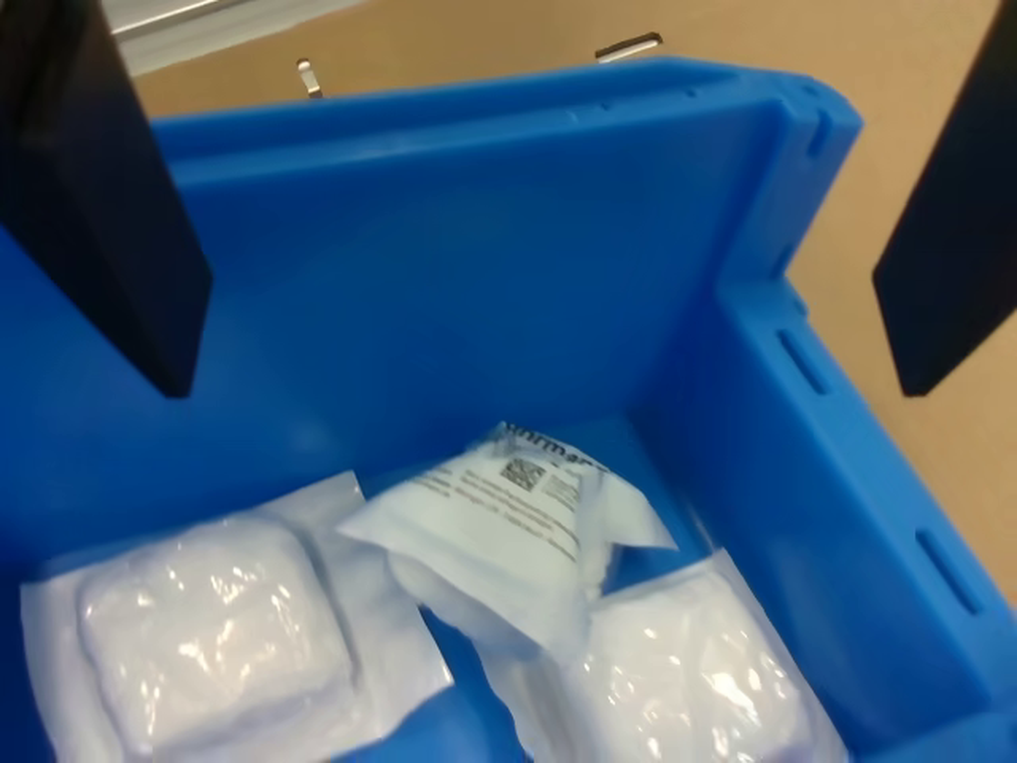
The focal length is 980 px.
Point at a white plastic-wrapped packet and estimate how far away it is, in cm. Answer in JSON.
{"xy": [499, 539], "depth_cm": 22.6}
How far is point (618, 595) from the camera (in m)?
0.253
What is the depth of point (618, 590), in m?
0.265
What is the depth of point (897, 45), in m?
0.384
